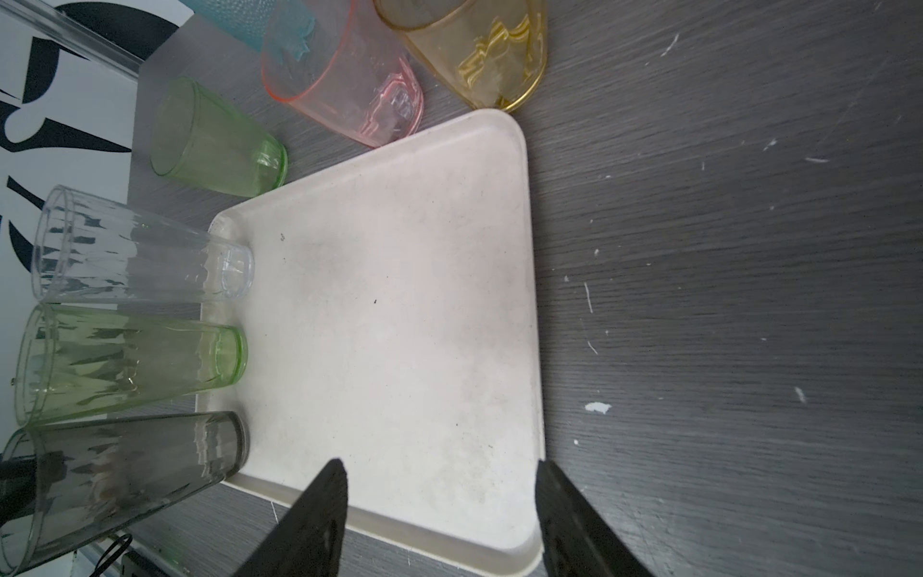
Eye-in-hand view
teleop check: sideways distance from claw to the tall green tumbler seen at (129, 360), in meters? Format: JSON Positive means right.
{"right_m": -0.246}
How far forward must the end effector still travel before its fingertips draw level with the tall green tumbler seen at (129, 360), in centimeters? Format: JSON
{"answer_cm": 13.5}
